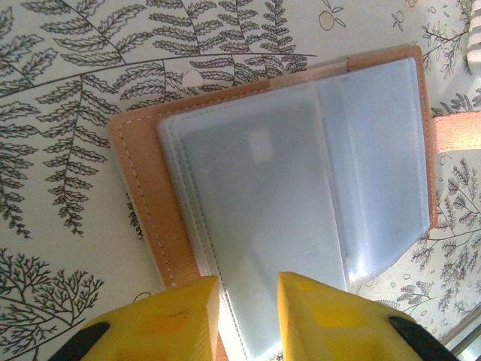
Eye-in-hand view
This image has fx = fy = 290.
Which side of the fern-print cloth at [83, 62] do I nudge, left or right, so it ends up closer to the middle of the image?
Left.
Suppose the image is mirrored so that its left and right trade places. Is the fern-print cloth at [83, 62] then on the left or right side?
Right.
